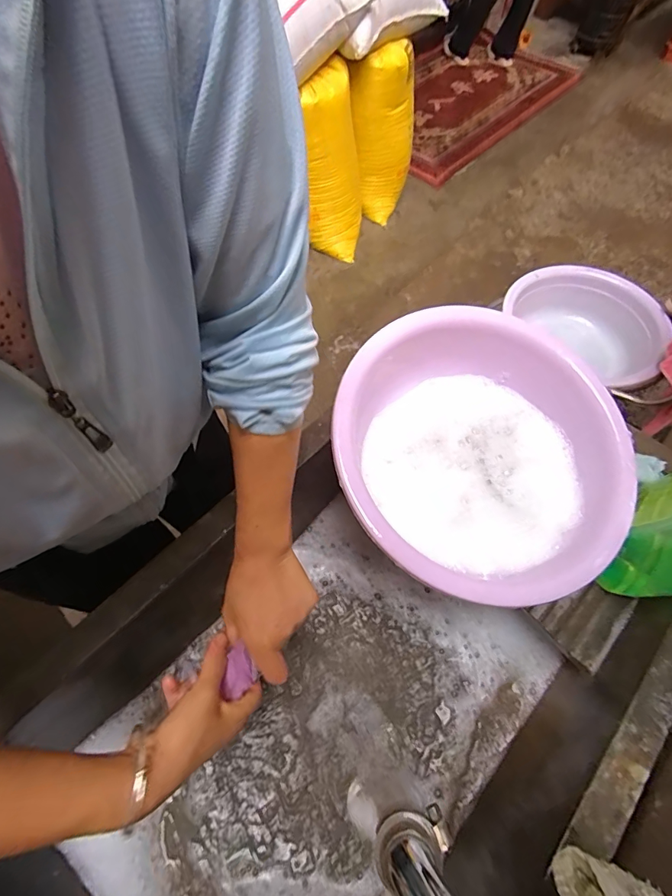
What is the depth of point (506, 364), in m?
0.453
